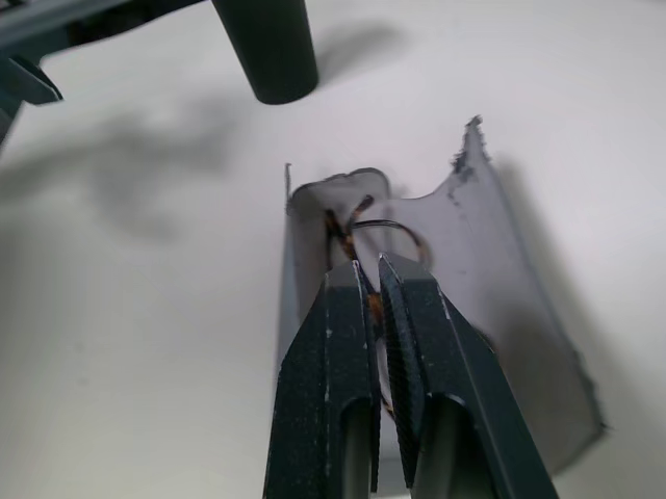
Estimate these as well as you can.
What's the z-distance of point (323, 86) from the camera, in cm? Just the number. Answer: 35.9
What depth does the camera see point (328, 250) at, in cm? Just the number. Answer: 21.4
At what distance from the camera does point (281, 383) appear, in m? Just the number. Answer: 0.063
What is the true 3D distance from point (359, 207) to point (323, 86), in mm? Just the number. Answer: 180
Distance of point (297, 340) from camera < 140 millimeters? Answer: yep
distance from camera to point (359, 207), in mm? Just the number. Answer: 226
